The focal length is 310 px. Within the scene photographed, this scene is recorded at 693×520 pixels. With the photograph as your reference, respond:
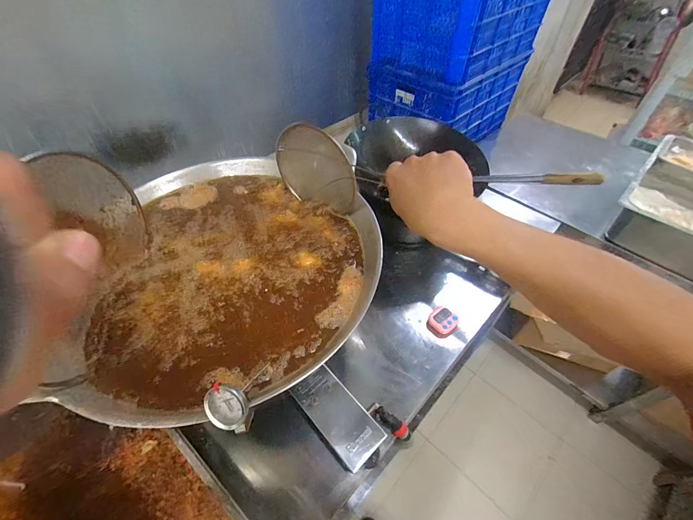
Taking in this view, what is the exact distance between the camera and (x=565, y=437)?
4.652ft

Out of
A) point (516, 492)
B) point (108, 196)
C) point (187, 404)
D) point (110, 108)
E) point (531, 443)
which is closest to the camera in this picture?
point (187, 404)

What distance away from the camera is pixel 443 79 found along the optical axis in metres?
1.03

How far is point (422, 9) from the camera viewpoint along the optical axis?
949mm

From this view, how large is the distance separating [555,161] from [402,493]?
153.0cm

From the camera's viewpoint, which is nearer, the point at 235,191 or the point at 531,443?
the point at 235,191

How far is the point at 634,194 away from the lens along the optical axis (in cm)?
97.4

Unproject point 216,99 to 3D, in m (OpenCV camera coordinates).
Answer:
(-0.417, -0.515, 0.997)

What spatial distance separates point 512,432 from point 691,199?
1143mm

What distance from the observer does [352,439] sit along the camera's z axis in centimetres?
55.0

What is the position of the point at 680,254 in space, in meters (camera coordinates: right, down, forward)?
(0.883, -0.014, 0.822)

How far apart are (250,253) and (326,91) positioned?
3.119ft

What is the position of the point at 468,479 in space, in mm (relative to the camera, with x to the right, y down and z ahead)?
(520, 937, 1324)

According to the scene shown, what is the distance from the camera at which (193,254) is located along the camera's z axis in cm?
55.8

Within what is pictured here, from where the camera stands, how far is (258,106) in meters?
1.13

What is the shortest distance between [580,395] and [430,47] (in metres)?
1.61

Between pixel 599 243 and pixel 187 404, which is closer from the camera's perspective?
pixel 187 404

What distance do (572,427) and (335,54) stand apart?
1.91m

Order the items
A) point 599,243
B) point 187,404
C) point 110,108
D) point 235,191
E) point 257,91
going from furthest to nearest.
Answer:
point 257,91, point 599,243, point 110,108, point 235,191, point 187,404

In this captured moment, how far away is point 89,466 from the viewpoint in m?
0.56

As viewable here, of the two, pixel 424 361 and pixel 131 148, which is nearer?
pixel 424 361

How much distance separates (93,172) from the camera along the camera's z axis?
0.45 meters

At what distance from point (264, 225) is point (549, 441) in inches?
64.18
